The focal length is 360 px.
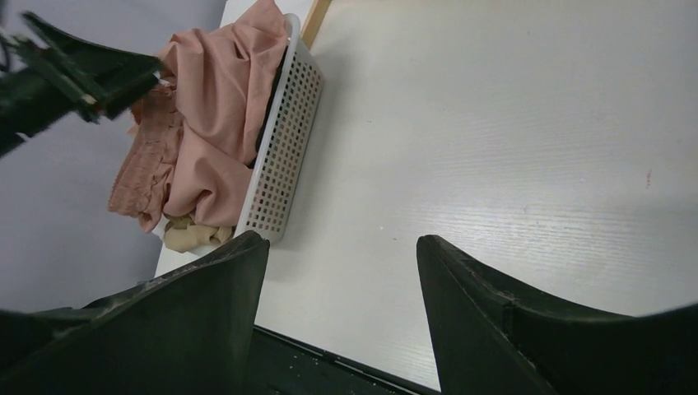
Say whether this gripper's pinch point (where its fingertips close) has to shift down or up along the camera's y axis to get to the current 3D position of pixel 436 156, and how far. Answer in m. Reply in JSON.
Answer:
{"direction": "up", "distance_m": 0.063}

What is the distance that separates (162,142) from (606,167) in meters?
0.501

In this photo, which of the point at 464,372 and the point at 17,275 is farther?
the point at 17,275

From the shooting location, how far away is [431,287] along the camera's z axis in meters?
0.127

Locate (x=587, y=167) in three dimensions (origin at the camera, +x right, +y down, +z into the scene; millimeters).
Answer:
(215, -25, 314)

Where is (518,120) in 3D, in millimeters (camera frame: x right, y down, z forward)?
(177, -77, 361)

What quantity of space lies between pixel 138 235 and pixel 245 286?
0.788 metres

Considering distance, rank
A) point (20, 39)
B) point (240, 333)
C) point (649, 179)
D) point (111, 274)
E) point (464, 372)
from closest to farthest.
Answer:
point (464, 372) < point (240, 333) < point (649, 179) < point (20, 39) < point (111, 274)

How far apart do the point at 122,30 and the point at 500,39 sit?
75.6 cm

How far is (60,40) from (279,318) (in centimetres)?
41.0

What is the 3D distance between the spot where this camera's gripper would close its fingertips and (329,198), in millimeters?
345

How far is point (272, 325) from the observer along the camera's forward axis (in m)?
0.503

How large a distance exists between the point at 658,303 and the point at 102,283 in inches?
34.55

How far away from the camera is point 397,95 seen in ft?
1.528

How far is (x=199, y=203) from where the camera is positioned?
1.457 feet

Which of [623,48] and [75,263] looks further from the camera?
[75,263]

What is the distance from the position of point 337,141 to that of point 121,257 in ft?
1.863

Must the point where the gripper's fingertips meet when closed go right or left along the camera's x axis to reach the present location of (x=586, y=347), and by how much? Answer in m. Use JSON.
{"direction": "right", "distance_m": 0.036}

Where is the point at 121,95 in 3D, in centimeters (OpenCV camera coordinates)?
(-25.8, -11.6, 40.4)

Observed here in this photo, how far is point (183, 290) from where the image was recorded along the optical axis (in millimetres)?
83

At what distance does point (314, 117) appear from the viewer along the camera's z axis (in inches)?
21.90

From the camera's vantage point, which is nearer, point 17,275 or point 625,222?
point 625,222

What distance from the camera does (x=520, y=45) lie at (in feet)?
1.247

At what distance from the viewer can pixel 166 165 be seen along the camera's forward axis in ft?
1.508

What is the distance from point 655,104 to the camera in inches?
11.60

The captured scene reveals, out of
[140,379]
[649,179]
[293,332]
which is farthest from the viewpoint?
[293,332]

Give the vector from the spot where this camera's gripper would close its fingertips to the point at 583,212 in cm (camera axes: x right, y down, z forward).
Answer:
(21.0, -0.3, 15.8)
